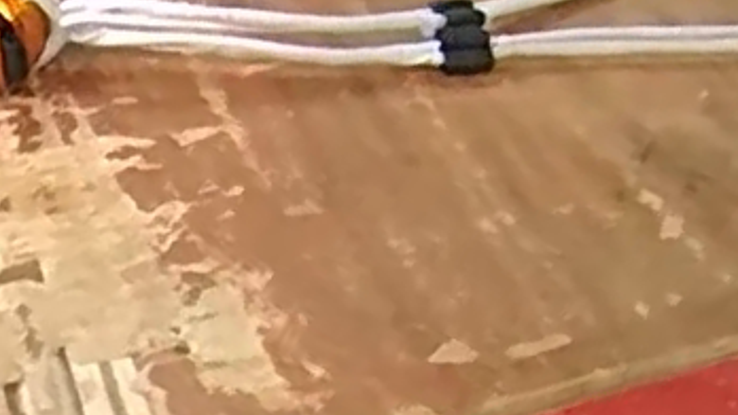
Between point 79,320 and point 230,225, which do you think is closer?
point 79,320

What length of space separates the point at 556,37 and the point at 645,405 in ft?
0.87

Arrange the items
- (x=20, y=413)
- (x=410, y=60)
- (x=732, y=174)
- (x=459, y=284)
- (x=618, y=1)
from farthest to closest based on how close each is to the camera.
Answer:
(x=618, y=1) → (x=410, y=60) → (x=732, y=174) → (x=459, y=284) → (x=20, y=413)

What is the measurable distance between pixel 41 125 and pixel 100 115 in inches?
1.28

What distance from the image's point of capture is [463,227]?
621mm

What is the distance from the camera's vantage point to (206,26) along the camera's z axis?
678 mm

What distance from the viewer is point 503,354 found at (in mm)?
542

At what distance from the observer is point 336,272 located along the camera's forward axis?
1.910 feet

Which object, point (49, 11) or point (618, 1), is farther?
point (618, 1)

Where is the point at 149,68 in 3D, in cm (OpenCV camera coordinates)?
(-12.9, -8.1, 70.4)

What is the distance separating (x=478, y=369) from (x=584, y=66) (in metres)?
0.26

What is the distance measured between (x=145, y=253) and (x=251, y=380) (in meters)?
0.10

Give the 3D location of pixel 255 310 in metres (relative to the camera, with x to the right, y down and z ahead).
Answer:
(-0.053, 0.048, 0.556)

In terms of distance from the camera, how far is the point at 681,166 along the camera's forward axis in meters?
0.65

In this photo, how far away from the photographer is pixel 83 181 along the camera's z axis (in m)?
0.62

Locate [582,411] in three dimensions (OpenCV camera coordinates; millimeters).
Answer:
(92, 89, 521)

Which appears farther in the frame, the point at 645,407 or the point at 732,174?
the point at 732,174

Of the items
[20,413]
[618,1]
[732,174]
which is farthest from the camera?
[618,1]

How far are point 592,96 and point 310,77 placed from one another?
0.17 metres

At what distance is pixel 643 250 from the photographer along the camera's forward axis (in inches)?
23.82

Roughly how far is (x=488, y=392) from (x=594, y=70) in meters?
0.28

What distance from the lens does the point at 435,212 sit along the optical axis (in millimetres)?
630

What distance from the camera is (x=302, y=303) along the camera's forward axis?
1.846 feet
